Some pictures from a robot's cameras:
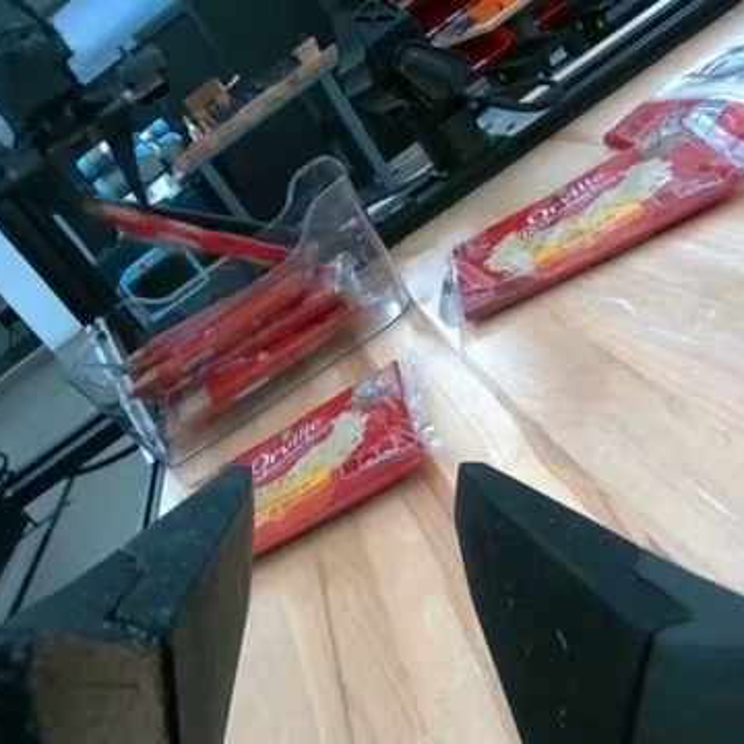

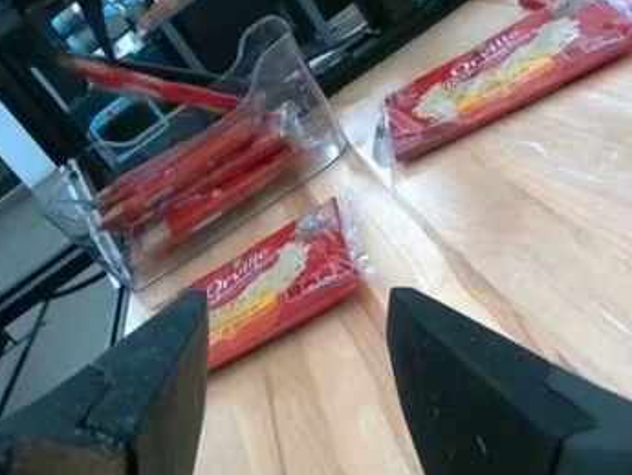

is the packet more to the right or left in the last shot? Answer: Right.
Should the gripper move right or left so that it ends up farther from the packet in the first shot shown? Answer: Left.
